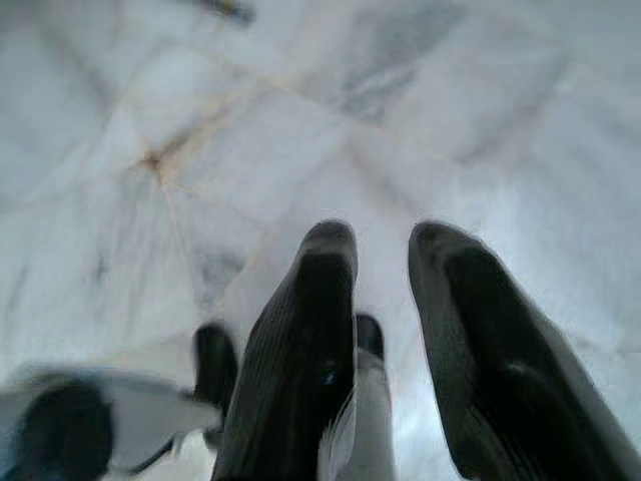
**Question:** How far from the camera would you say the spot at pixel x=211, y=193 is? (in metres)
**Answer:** 0.700 m

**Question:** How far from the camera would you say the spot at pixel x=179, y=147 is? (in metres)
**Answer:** 0.733 m

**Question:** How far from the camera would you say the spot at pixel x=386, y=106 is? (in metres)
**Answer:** 0.671 m

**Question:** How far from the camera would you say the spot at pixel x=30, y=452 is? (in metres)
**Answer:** 0.257 m

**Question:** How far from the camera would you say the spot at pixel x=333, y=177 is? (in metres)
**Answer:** 0.667 m

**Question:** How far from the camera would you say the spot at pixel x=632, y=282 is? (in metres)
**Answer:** 0.583 m

